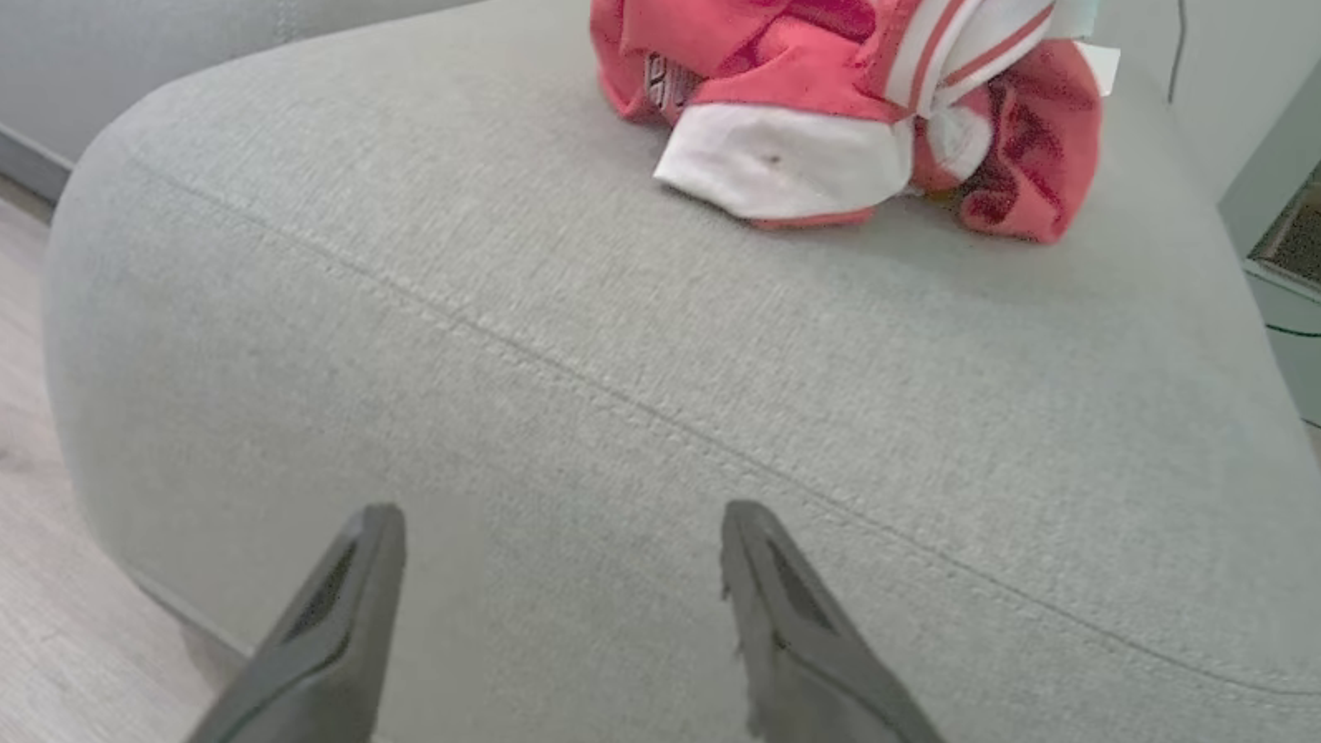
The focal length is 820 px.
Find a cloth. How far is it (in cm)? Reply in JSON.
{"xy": [822, 45], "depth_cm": 27.5}
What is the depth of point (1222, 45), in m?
1.130
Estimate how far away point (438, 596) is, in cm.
30.0
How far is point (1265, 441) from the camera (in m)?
0.284
